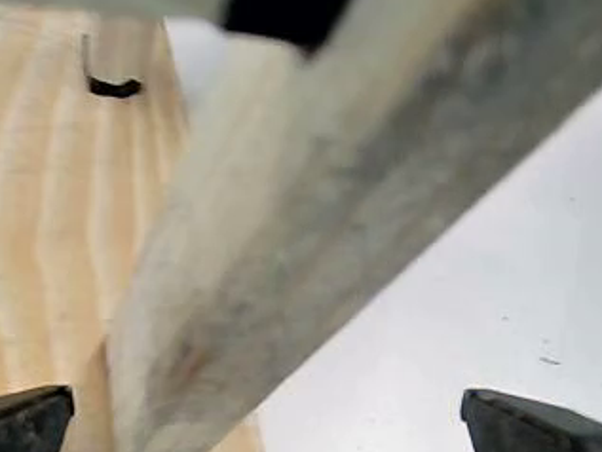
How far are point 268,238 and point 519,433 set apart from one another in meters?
0.045

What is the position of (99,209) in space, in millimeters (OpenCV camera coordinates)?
(-60, -5, 172)

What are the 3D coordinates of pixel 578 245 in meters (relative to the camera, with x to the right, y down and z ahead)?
(0.112, 0.010, 0.247)

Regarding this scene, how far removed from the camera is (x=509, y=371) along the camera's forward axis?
7.45 inches

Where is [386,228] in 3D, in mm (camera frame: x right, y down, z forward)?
(10, 1, 68)

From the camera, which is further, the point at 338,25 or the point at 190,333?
the point at 190,333

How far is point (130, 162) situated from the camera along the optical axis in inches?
7.52

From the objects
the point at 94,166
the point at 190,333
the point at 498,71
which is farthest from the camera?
the point at 94,166

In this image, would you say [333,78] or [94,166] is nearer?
[333,78]

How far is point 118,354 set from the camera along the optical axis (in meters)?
0.121

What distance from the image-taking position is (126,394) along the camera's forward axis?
113mm

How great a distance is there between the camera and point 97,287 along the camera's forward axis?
149 mm

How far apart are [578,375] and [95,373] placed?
15.7 centimetres

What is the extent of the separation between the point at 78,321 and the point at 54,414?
5.8cm

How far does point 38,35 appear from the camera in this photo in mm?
229

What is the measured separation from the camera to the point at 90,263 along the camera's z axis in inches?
6.09

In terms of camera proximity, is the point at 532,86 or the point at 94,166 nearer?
the point at 532,86

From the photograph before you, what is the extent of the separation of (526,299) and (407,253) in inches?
6.41

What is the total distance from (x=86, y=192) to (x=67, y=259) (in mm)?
29

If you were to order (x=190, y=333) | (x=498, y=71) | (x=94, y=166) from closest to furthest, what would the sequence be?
(x=498, y=71) < (x=190, y=333) < (x=94, y=166)

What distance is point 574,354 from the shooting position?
202mm

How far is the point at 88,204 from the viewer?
172 mm

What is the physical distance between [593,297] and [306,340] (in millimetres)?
179
